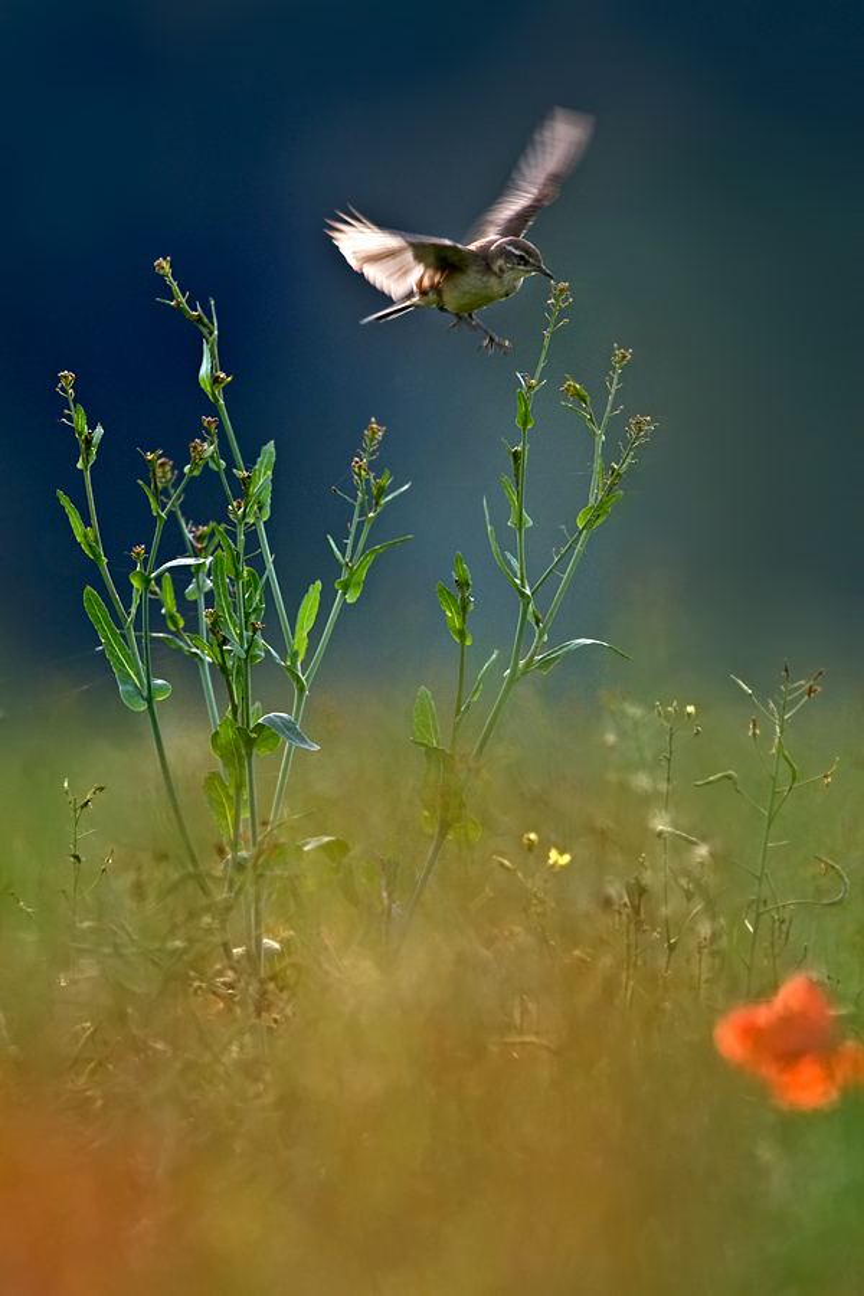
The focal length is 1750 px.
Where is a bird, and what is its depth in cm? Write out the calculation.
Position in the image: (483, 244)
Endpoints: (362, 321), (592, 131)
Apparent size = √((592 − 362)² + (321 − 131)²) = 298 px
Physical size ≈ 23.1 cm
Distance = focal length × physical size ÷ apparent size = 1750 × 23.1 ÷ 298 = 135.7 cm
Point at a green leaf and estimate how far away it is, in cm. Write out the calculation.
Position in the image: (115, 651)
Endpoints: (87, 586), (141, 710)
Apparent size = √((141 − 87)² + (710 − 586)²) = 135 px
Physical size ≈ 8.3 cm
Distance = focal length × physical size ÷ apparent size = 1750 × 8.3 ÷ 135 = 107.6 cm
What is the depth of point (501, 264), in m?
1.34
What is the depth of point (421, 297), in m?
1.35
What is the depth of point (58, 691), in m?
1.25
